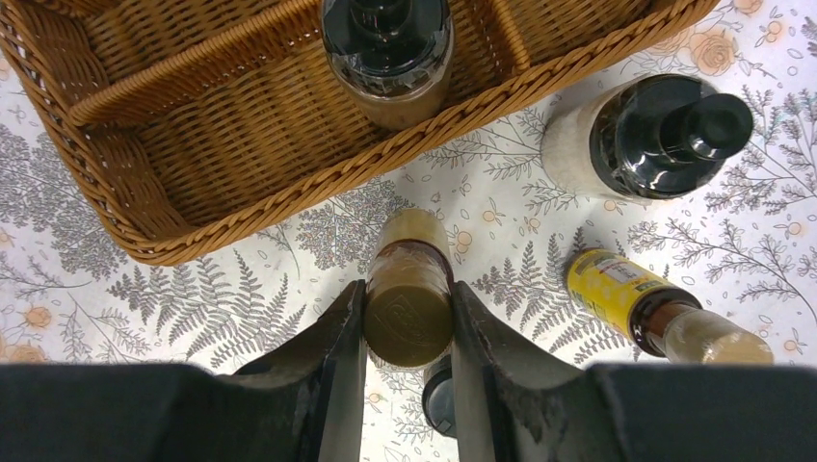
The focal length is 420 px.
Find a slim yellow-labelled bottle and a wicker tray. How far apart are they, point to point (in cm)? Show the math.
Slim yellow-labelled bottle: pixel (650, 310), depth ≈ 20.1 cm
Wicker tray: pixel (208, 129), depth ≈ 29.6 cm
Gap across the image ≈ 28.4 cm
Depth gap = 29.6 - 20.1 = 9.5 cm
Total distance = √(gap across the image² + depth gap²) = √(28.4² + 9.5²) = 29.9 cm
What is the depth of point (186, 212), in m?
0.303
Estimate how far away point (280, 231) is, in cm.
31.4
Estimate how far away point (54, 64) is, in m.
0.252
